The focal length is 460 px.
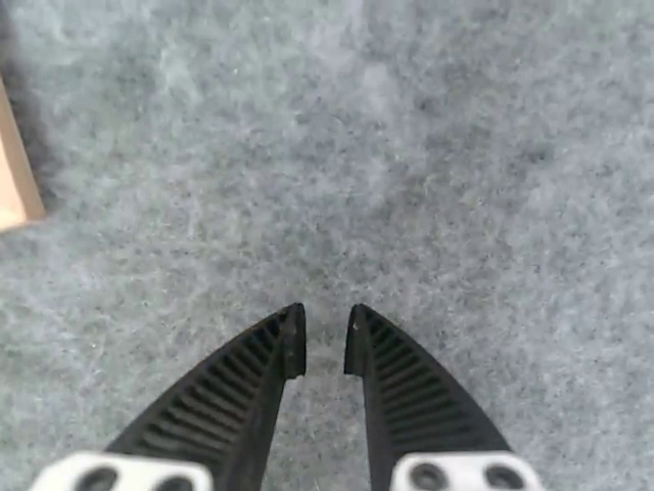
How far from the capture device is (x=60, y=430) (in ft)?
0.43

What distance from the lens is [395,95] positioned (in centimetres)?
13.1

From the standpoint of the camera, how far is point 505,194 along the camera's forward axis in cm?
13.7

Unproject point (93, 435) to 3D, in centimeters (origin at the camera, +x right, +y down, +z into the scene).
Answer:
(-6.9, 5.4, 13.1)

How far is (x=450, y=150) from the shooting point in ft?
0.44

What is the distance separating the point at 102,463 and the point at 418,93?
11.5 centimetres

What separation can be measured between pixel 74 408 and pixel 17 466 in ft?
0.08

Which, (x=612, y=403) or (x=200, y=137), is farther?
(x=612, y=403)

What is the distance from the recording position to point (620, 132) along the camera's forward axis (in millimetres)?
139

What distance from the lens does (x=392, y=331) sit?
0.378ft

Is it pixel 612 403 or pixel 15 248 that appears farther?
pixel 612 403

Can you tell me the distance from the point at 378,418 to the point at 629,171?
11.1 centimetres

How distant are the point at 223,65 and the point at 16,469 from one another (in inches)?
5.02

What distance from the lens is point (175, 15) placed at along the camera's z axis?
0.12m

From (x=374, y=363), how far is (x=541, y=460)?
0.08 m

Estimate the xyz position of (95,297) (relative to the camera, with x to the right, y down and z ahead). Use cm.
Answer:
(-6.7, 1.4, 12.8)

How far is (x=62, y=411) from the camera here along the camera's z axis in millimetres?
130

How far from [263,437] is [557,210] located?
4.15 inches

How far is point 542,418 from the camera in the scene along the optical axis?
14.6 cm

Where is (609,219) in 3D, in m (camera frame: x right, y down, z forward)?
(0.084, -0.008, 0.142)

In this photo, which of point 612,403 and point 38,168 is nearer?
point 38,168
